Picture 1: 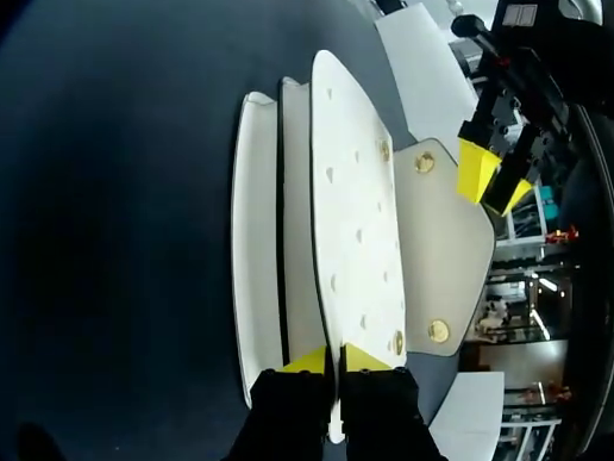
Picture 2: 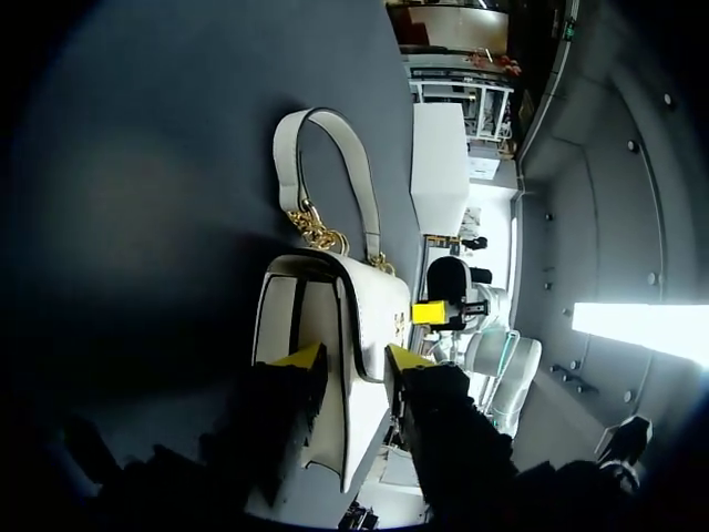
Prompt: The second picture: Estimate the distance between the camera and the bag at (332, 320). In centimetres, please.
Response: 10.4 cm.

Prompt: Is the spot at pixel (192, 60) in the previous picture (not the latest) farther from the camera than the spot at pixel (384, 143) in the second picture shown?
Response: No.

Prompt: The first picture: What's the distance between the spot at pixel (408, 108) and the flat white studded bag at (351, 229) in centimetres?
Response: 41.1 cm.

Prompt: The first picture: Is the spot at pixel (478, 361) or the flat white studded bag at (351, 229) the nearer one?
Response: The flat white studded bag at (351, 229).

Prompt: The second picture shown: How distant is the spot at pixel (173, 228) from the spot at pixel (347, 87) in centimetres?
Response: 20.5 cm.

